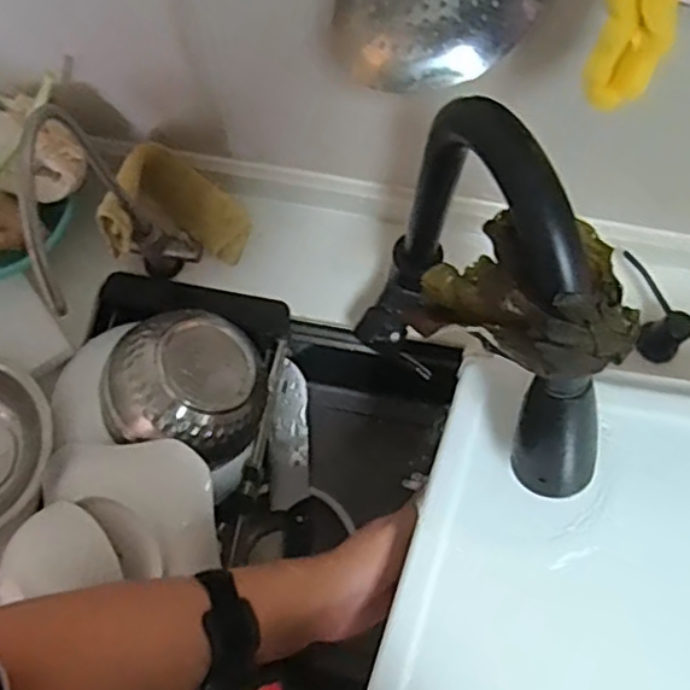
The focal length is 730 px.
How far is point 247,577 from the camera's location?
497 mm

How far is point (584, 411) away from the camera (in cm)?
41.3

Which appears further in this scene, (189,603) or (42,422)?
(42,422)

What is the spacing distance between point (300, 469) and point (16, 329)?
344 mm

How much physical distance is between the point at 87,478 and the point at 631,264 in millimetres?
544

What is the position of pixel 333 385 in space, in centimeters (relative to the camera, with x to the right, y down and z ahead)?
(-1.4, 5.1, 91.4)

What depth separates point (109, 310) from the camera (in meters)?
0.75

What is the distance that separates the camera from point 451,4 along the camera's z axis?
484 millimetres

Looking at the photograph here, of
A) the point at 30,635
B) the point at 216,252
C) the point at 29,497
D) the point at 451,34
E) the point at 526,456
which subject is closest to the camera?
the point at 30,635

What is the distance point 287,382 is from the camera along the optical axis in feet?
2.83

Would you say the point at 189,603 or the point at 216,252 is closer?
the point at 189,603

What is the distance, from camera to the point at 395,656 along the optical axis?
0.46m

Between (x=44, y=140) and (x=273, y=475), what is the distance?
427 mm

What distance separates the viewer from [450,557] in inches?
19.18

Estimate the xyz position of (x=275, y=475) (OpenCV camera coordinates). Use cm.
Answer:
(-8.0, 15.1, 83.9)

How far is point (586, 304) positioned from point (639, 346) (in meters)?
0.39

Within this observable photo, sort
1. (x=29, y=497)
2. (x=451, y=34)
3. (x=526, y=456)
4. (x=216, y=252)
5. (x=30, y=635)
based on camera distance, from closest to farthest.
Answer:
(x=30, y=635)
(x=526, y=456)
(x=451, y=34)
(x=29, y=497)
(x=216, y=252)

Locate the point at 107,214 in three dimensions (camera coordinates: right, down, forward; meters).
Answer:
(-0.204, -0.113, 0.624)

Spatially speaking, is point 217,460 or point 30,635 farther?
point 217,460

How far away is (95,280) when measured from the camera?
73.4cm

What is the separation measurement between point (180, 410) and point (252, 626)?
231 millimetres

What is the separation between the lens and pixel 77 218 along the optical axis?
0.71 m

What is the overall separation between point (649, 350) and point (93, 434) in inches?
20.70
